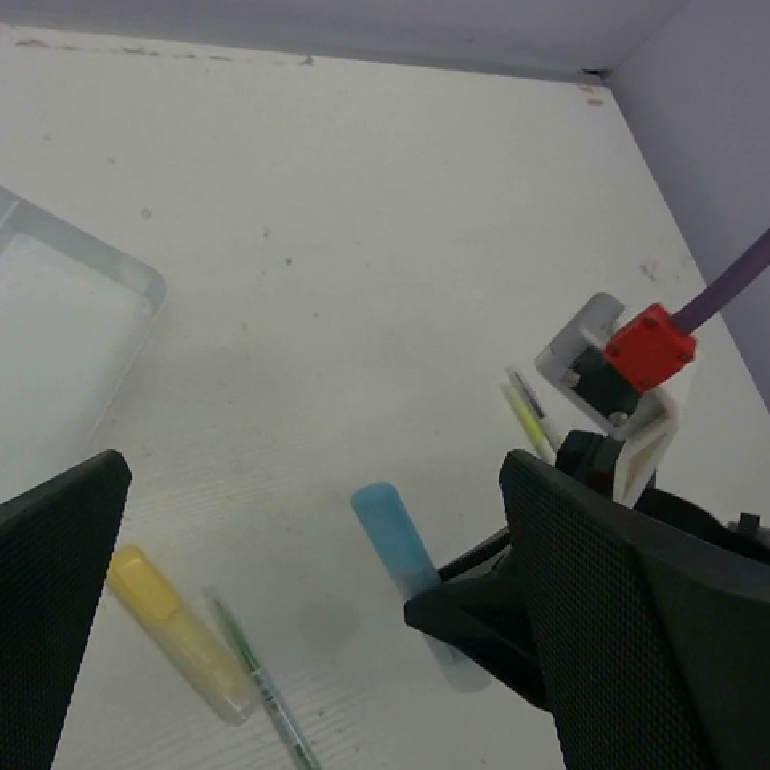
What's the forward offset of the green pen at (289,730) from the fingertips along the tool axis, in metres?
Something like 0.013 metres.
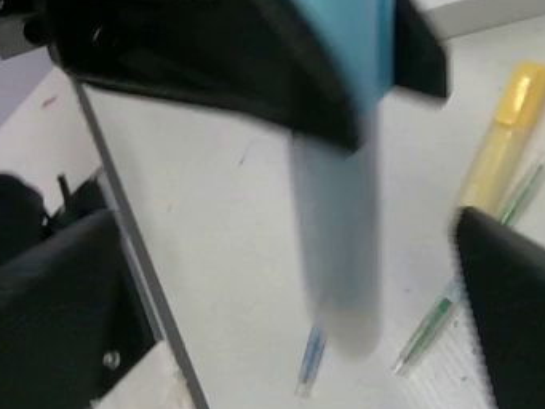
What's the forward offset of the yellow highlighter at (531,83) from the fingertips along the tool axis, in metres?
Something like 0.178 metres.
